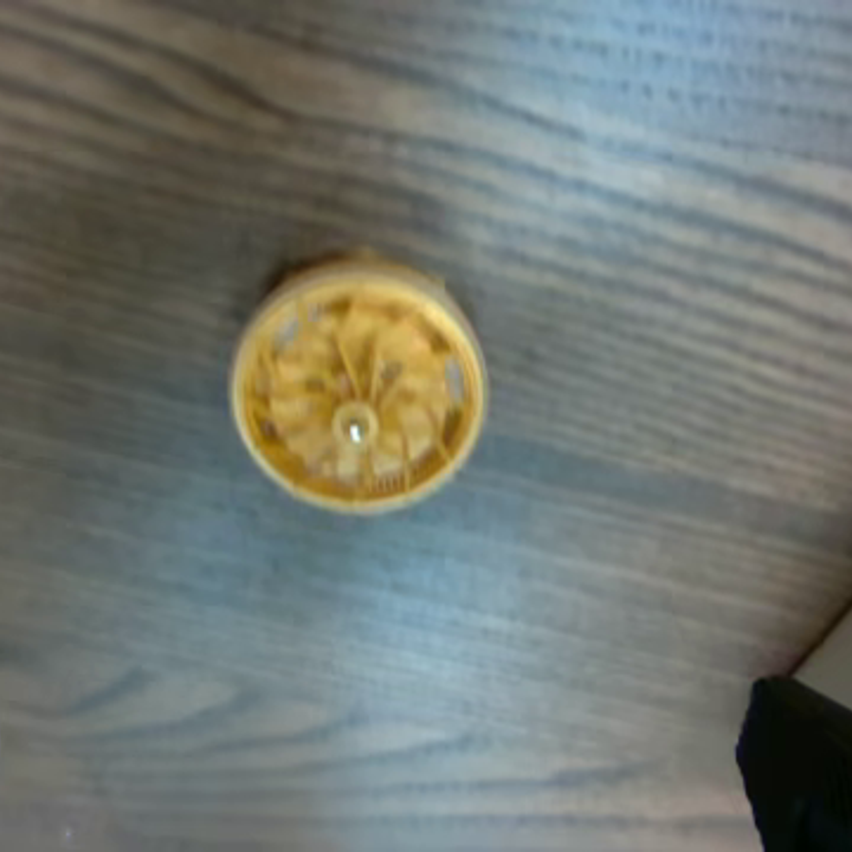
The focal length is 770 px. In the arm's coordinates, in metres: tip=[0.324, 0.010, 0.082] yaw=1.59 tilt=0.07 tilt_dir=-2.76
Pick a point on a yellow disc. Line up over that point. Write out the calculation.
Yellow disc: at (360, 363)
Spot straight below the gripper: (376, 465)
Gap right in the picture ≈ -0.003 m
Gap up in the picture ≈ 0.022 m
Picture right, in the arm's axes = (cos(yaw), sin(yaw)) = (cos(1.59), sin(1.59)) = (-0.019, 1.000)
Picture up, in the arm's axes = (-sin(yaw), cos(yaw)) = (-1.000, -0.019)
Move = gap right × picture right + gap up × picture up = -0.003 × (-0.019, 1.000) + 0.022 × (-1.000, -0.019) = (-0.022, -0.003) m
Goal = tip + move = (0.324, 0.010) + (-0.022, -0.003) = (0.302, 0.007) m
Length of the move = √((-0.022)² + (-0.003)²) = 0.022 m
Lined up before the move (within 0.02 m)? 0.022 ≥ 0.02, so no
